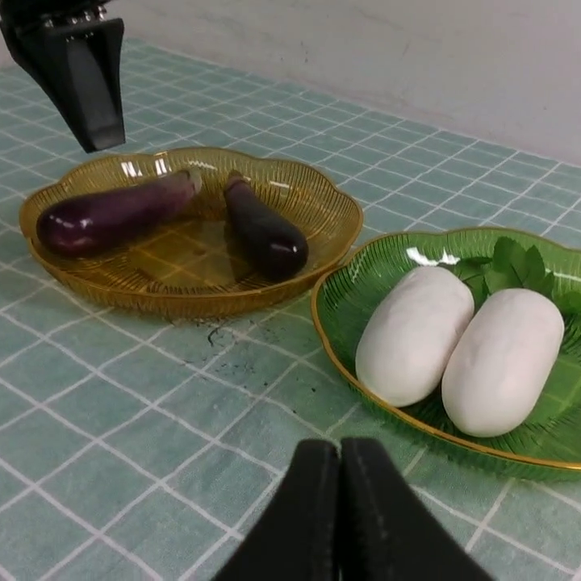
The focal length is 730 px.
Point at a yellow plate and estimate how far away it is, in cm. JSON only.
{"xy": [180, 275], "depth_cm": 57.5}
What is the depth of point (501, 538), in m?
0.37
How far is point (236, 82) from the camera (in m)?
1.03
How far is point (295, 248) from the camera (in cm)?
53.0
